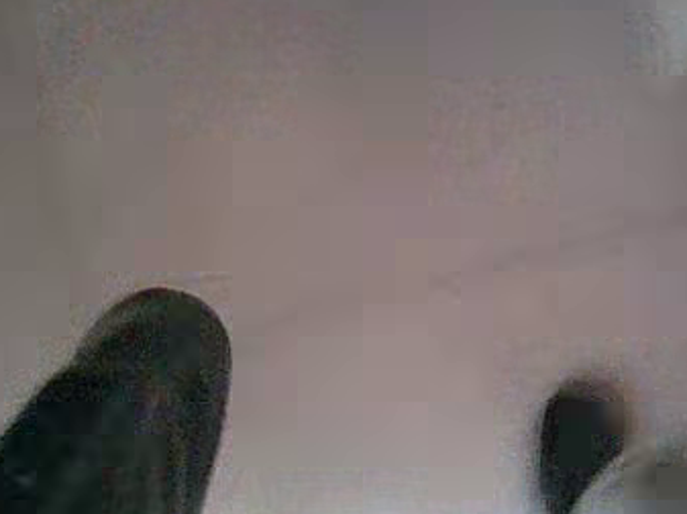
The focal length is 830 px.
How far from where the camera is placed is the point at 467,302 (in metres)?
0.620

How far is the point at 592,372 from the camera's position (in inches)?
23.77

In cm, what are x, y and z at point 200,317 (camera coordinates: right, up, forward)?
(-1.7, -0.7, 9.9)

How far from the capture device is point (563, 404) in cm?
60.2

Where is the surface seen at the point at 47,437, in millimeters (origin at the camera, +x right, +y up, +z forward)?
(-24, -15, 71)

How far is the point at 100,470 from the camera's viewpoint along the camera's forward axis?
2.66 inches

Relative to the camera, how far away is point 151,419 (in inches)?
3.04

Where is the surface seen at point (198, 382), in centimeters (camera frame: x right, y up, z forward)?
(-1.6, -1.4, 9.2)

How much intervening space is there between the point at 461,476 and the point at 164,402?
1.876 feet

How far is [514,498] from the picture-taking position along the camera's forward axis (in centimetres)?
61.4

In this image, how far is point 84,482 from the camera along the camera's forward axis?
66 millimetres

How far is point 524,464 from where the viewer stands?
61.3 cm

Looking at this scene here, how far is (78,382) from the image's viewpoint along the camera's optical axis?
3.14 inches
